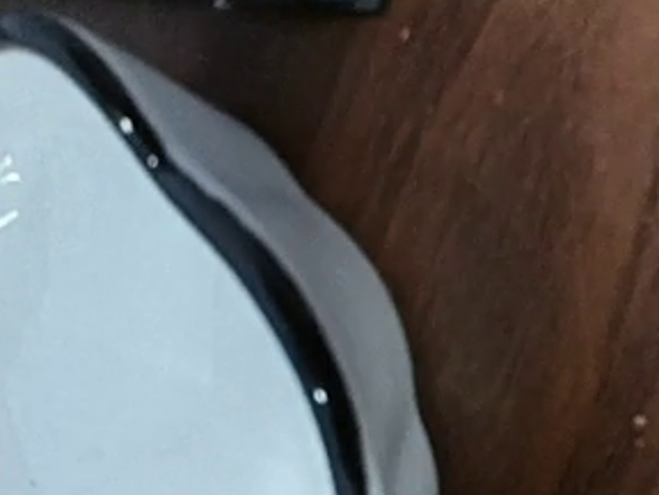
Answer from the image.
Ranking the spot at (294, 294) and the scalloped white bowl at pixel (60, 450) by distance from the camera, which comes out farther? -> the scalloped white bowl at pixel (60, 450)
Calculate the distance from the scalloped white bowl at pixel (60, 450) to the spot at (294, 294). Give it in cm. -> 8.8 centimeters
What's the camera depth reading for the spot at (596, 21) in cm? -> 8.9 centimeters
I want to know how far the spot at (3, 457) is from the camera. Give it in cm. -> 13.7 centimeters
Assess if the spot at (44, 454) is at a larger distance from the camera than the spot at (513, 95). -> yes
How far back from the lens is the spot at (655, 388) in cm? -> 9.3 centimeters
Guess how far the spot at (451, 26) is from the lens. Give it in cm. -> 9.8 centimeters
